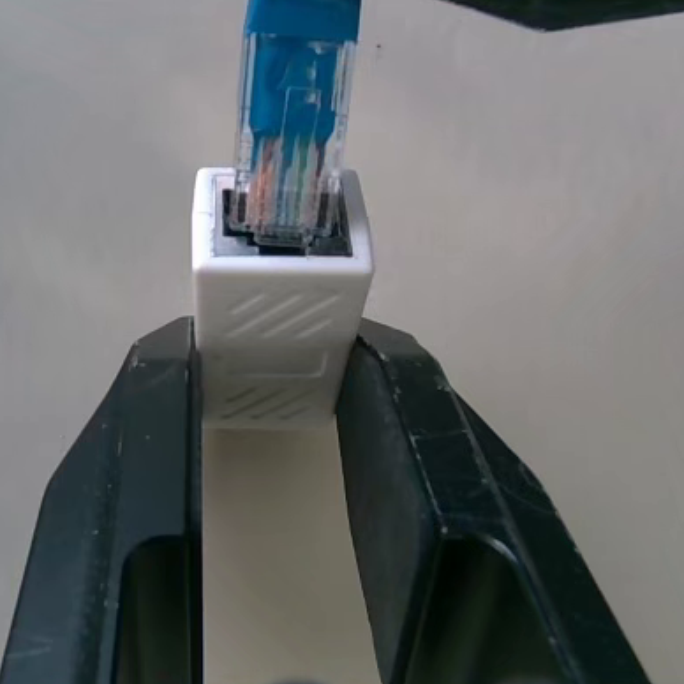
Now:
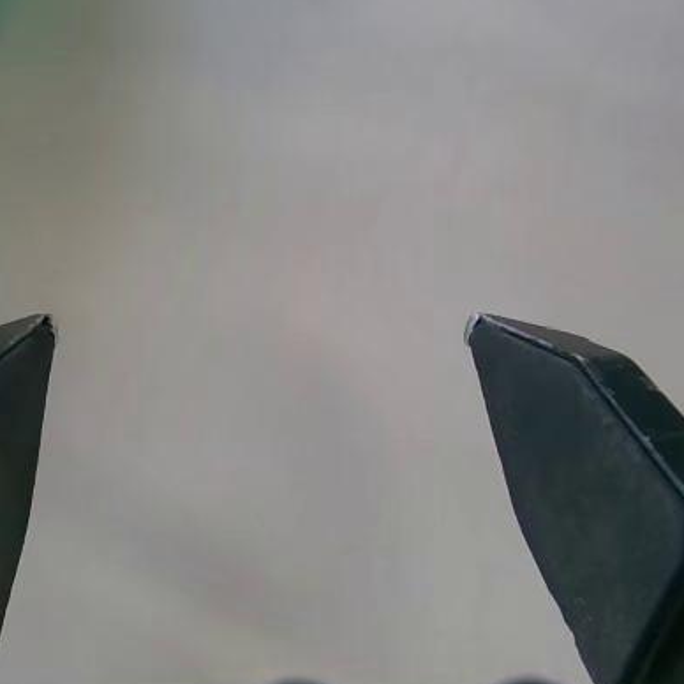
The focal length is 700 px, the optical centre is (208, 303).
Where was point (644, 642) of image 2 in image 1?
on the gripper
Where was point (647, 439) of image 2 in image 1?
on the gripper
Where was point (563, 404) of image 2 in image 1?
on the gripper
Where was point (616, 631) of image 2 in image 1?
on the gripper
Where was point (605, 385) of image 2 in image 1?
on the gripper
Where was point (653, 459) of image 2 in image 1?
on the gripper
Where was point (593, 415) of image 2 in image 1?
on the gripper
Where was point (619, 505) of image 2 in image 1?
on the gripper
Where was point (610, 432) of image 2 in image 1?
on the gripper
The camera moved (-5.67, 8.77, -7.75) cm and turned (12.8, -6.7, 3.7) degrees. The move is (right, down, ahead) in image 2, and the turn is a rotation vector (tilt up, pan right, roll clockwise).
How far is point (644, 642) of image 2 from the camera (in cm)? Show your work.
Match in image 1: it moves with the camera, so can't triangulate
Depth by eye ≈ 6.5 cm
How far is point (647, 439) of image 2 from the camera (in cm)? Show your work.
Match in image 1: it moves with the camera, so can't triangulate
Depth by eye ≈ 6.6 cm
